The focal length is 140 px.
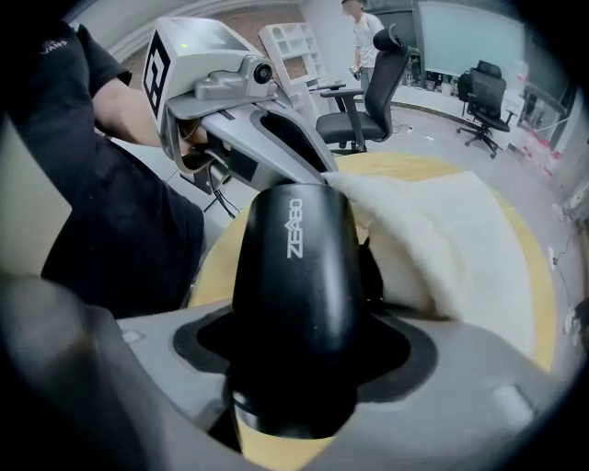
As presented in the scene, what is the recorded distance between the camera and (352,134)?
0.823 m

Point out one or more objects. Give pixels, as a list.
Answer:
- black hair dryer (294, 304)

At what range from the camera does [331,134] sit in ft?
2.798

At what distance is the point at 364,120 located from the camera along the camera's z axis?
83.1 cm

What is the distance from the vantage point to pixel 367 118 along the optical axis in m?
0.856
